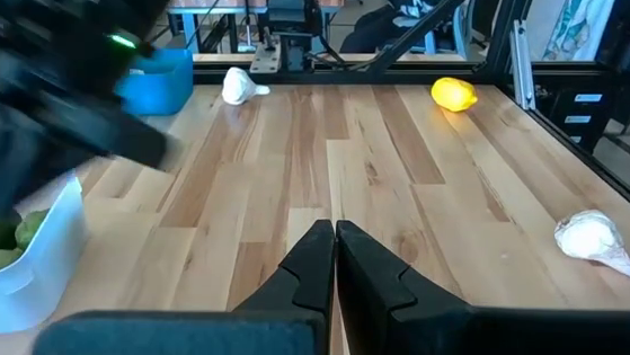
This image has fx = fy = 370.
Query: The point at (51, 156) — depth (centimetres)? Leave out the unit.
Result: 19.5
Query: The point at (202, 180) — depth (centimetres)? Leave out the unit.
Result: 40.3
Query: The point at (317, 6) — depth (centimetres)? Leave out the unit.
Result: 59.9
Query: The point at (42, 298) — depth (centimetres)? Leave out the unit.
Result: 25.7
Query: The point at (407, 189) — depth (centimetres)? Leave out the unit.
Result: 39.5
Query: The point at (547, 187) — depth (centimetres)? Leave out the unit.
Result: 40.1
